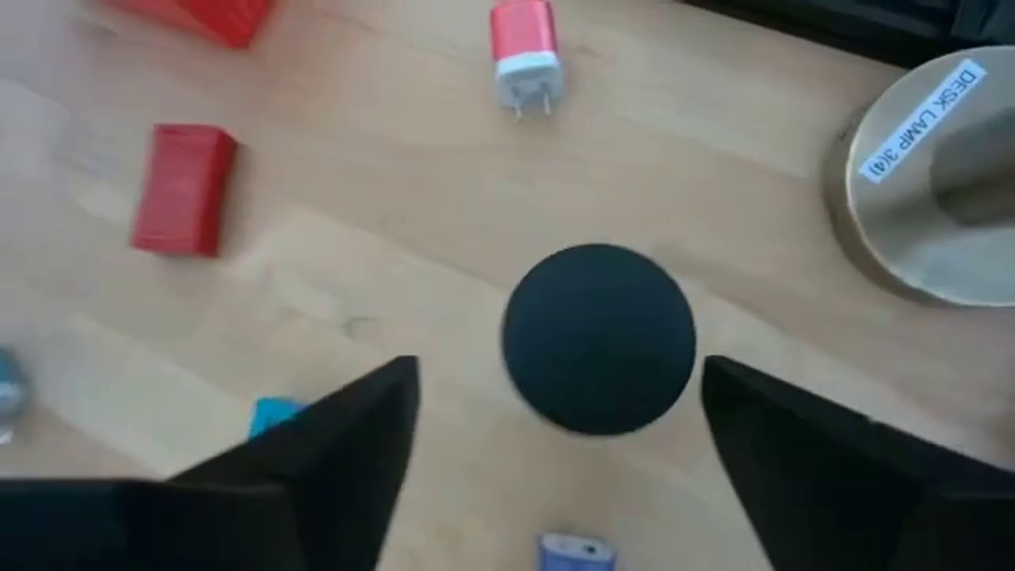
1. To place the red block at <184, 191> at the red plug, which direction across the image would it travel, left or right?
right
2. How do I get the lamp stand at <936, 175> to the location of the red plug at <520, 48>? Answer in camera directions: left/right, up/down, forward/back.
0.151 m to the left, then 0.059 m up, then 0.029 m forward
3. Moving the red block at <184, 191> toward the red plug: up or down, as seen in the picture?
up
